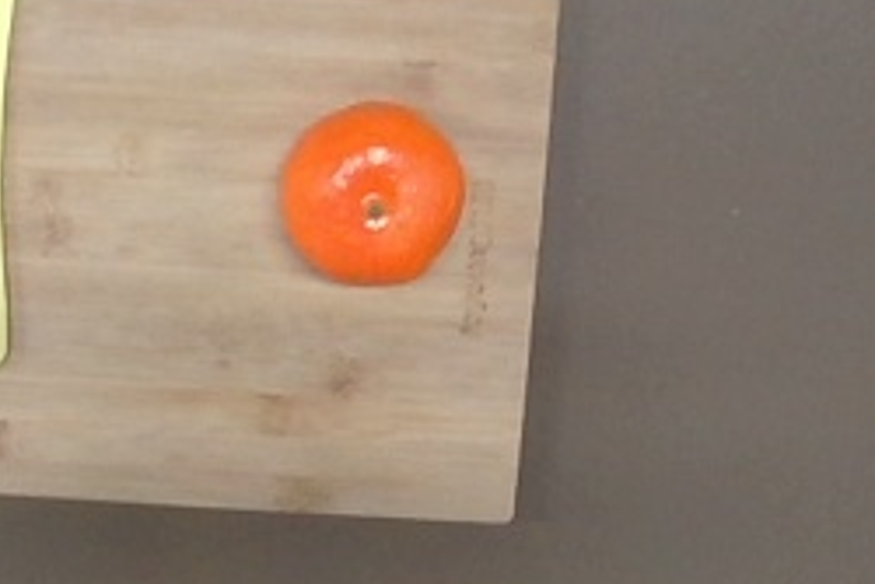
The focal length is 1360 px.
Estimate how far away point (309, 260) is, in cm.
54.9
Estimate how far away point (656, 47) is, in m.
0.591
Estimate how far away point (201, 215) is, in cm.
58.8
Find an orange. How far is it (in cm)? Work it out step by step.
Location: (369, 180)
Edge pixels: (281, 192), (463, 192)
Size in pixels = 463 - 281 = 182 px
Real size ≈ 7.2 cm
Depth = focal length * real size / size in pixels = 1360 * 7.2 / 182 = 53.8 cm
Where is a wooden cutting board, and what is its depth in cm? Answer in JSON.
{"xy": [190, 368], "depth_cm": 59.9}
